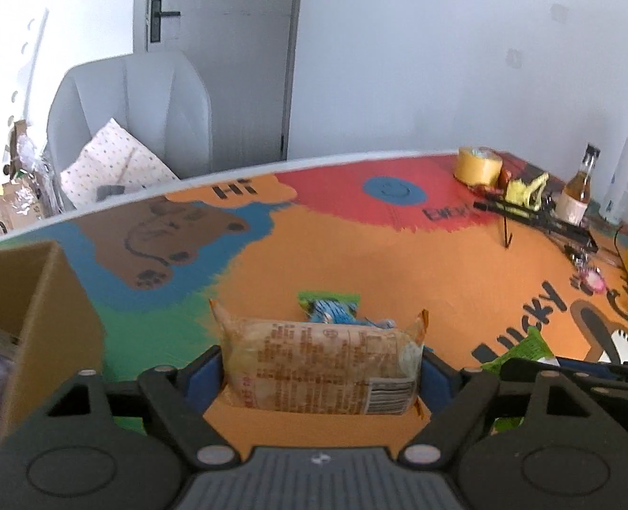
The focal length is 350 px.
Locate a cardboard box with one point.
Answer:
[24, 311]

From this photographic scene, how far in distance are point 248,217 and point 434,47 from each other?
99.6 cm

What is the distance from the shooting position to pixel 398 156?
62.1 centimetres

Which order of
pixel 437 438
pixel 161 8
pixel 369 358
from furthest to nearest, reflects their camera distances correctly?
pixel 161 8
pixel 369 358
pixel 437 438

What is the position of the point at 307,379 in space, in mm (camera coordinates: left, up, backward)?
(3, -45, -124)

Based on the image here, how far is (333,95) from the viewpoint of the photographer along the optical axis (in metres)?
1.558

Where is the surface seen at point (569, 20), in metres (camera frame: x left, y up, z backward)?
(-0.635, 0.600, -0.556)

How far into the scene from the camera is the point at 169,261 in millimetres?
320

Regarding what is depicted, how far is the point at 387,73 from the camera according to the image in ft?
3.982

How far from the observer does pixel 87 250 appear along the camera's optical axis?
0.323 meters

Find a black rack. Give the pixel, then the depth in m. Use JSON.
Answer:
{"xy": [541, 221], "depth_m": 0.451}

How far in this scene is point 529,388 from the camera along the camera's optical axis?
3.22 inches

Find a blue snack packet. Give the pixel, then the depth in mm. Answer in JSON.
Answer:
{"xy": [330, 311], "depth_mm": 246}

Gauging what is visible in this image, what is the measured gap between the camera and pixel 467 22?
2.740ft

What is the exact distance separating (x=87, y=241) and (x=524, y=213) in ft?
1.938

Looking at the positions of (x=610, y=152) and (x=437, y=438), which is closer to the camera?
(x=437, y=438)

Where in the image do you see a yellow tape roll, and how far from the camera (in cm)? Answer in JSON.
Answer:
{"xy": [477, 166], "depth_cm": 52.8}

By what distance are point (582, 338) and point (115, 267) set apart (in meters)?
0.472

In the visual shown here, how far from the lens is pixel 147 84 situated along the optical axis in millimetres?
836

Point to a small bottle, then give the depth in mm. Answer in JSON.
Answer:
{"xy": [578, 188], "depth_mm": 445}

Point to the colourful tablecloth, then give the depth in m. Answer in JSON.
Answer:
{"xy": [370, 254], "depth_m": 0.358}

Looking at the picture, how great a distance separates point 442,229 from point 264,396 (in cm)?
34.9

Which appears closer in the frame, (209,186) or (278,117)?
(209,186)
